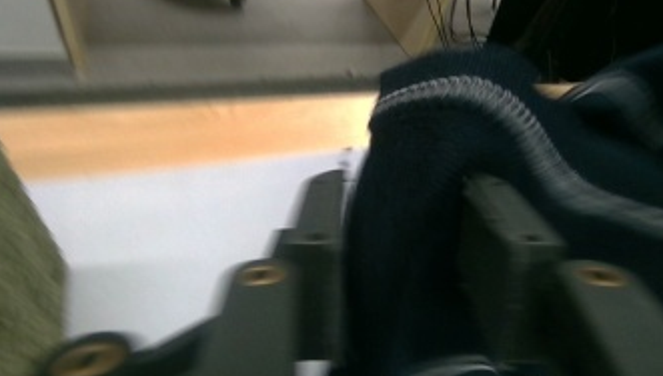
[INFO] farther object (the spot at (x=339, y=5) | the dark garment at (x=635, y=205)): the spot at (x=339, y=5)
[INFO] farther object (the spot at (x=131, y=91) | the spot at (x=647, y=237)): the spot at (x=131, y=91)
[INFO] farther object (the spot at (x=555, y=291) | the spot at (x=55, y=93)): the spot at (x=55, y=93)
